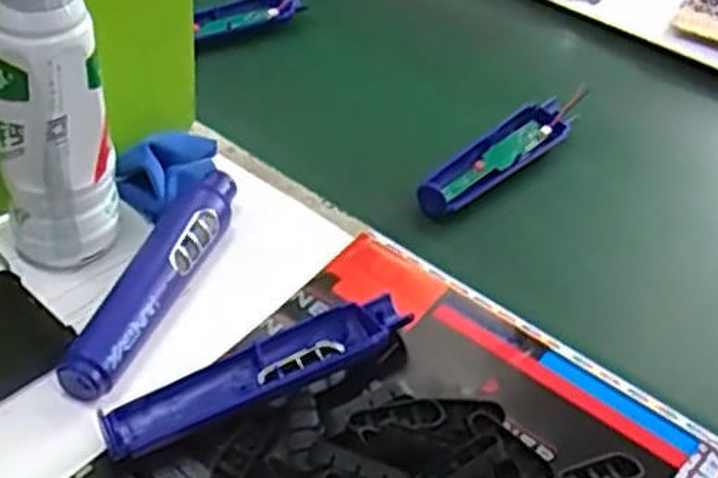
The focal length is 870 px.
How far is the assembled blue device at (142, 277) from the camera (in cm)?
50.9
